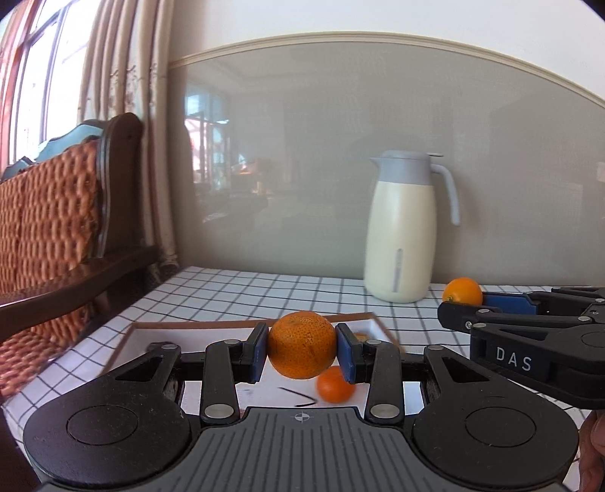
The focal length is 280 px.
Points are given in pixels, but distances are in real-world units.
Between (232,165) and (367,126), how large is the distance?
1.049 feet

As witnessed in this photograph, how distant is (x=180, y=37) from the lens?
0.55 m

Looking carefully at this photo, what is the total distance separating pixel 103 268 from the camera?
0.45m

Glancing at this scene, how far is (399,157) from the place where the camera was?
0.44 metres

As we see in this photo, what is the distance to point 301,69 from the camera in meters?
0.53

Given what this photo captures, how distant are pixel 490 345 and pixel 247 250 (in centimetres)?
61.9

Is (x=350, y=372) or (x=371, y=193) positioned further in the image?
(x=371, y=193)

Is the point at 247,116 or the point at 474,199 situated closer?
the point at 474,199

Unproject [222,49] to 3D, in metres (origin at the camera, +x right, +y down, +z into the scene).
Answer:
(-0.197, -0.527, 0.538)

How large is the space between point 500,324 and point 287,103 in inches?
23.74

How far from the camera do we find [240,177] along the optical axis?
632mm

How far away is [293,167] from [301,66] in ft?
0.80

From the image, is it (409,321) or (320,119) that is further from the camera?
(320,119)

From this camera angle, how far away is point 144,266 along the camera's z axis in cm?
58.8

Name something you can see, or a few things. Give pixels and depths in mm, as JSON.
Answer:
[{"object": "tray", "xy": [266, 392], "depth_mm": 287}, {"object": "rough-skinned mandarin", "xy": [301, 344], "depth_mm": 128}, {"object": "grey lid", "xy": [405, 169], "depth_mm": 438}]

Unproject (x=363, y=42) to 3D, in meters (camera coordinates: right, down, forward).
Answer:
(0.139, -0.490, 0.484)

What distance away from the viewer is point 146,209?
0.63 metres

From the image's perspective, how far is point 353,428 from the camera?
0.180 feet
